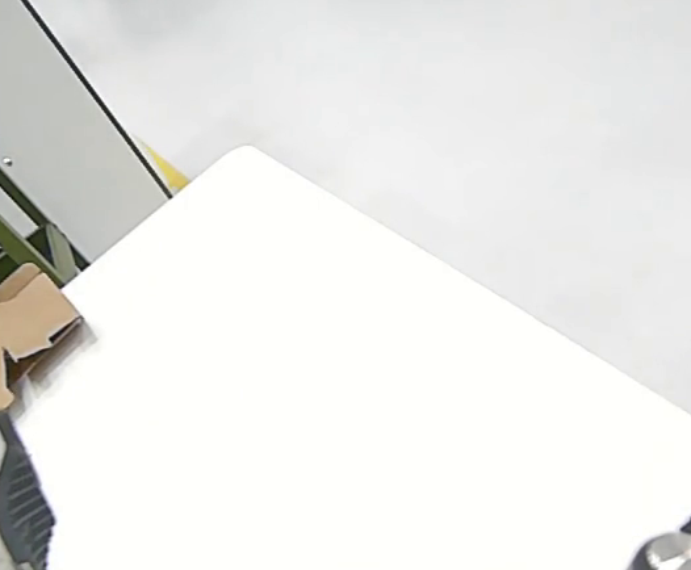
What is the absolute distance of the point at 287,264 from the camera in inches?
20.80

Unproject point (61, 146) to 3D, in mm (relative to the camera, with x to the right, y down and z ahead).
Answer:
(-652, -327, 1489)

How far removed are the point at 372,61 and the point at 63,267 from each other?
1539 mm

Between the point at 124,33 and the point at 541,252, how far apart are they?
3303 mm

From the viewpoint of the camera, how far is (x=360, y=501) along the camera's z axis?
339mm

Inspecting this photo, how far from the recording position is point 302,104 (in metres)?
2.243

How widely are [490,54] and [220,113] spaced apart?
1.055m

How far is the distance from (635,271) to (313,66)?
163.9cm

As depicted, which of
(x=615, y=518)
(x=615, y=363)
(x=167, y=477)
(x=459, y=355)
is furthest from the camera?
(x=615, y=363)

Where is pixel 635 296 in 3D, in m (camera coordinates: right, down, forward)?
(0.524, 0.009, 1.108)

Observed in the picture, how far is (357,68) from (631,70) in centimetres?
96.5

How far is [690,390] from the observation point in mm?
936

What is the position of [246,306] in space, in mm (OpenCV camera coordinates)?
(-80, 13, 513)

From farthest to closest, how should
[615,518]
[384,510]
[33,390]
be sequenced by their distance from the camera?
1. [33,390]
2. [384,510]
3. [615,518]

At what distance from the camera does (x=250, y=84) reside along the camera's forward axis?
8.375 ft

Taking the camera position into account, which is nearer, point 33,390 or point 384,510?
point 384,510

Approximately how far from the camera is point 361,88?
2.142 meters

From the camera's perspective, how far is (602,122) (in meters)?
1.492

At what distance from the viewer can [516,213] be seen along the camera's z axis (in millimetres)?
1401

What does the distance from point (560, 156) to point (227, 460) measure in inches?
50.45

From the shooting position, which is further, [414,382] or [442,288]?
[442,288]

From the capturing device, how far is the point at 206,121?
8.110ft

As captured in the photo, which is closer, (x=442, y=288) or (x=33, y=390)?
(x=442, y=288)
